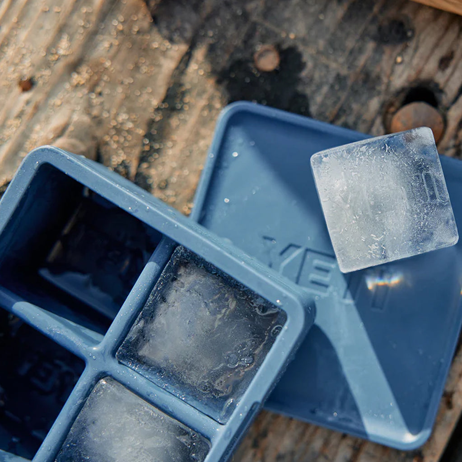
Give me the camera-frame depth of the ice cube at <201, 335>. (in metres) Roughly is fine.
0.27 m, roughly.
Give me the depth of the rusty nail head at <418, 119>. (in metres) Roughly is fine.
0.31 m, roughly.
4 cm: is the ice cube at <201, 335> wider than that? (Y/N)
Y
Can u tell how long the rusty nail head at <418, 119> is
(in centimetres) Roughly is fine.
Roughly 2 cm.
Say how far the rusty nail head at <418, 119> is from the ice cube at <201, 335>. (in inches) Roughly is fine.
The distance is about 5 in.
